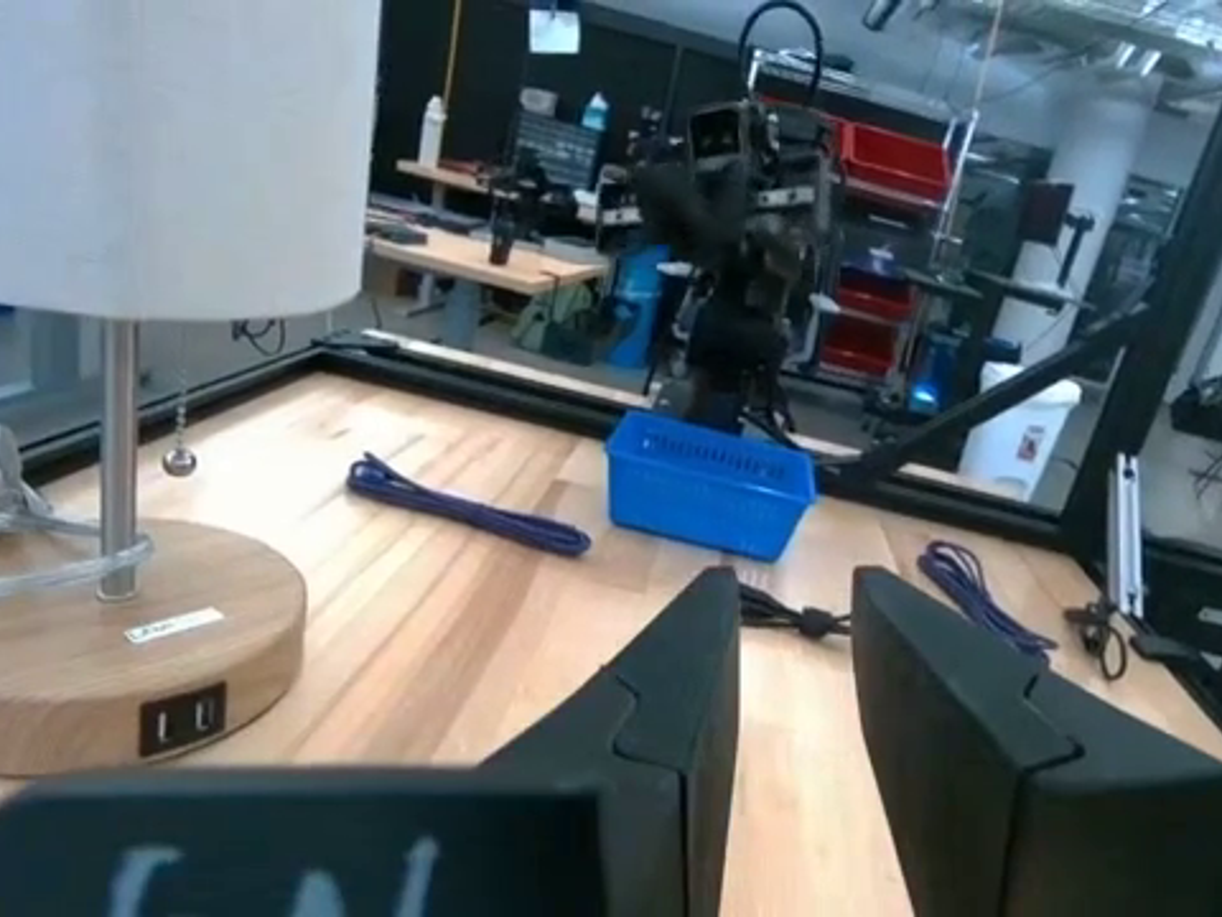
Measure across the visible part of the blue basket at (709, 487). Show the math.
Actual size ≈ 13.9 cm
Opposite edges: (610, 463), (805, 511)
Size in pixels = √((805 - 610)² + (511 - 463)²) = 201 px
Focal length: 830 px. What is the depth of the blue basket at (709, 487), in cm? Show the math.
Distance = focal length · actual size / size in pixels = 830 · 13.9 / 201 = 57.4 cm
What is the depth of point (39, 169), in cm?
21.8
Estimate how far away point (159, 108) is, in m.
0.223
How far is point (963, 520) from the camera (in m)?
0.783
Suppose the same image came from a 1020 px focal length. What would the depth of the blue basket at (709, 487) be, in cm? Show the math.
Distance = focal length · actual size / size in pixels = 1020 · 13.9 / 201 = 70.5 cm
